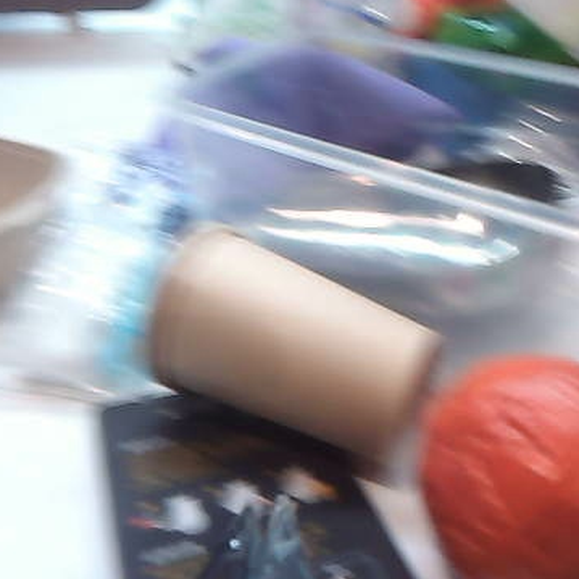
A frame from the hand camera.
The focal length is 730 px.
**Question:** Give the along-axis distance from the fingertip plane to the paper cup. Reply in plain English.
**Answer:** The forward offset of the paper cup from the gripper's fingertips along the gripper's axis is 147 millimeters.

